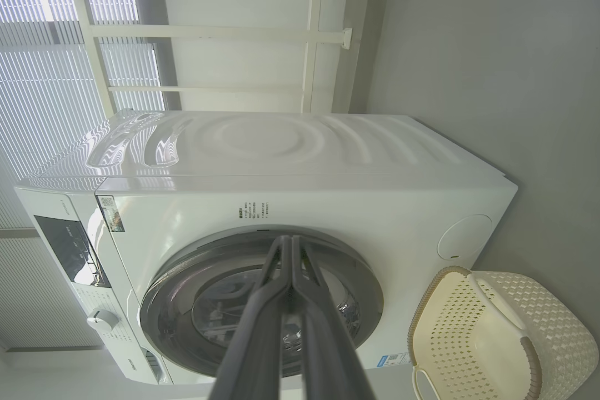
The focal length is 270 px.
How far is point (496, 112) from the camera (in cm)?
52.5
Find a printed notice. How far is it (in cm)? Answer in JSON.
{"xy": [253, 209], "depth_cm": 42.0}
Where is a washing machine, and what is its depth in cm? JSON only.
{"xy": [161, 206], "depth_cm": 41.0}
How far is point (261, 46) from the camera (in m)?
1.116
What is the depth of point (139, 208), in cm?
41.3
